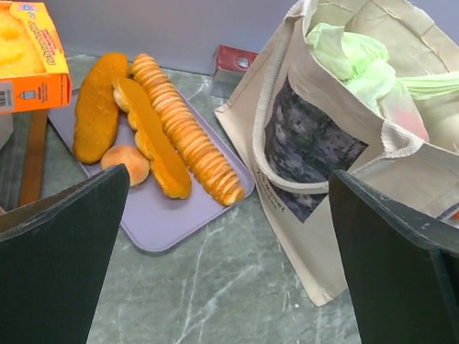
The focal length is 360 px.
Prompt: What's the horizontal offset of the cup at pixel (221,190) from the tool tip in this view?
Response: Not found

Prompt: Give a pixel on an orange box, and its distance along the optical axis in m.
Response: (3,53), 0.29m

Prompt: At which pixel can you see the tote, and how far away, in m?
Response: (352,150), 0.40m

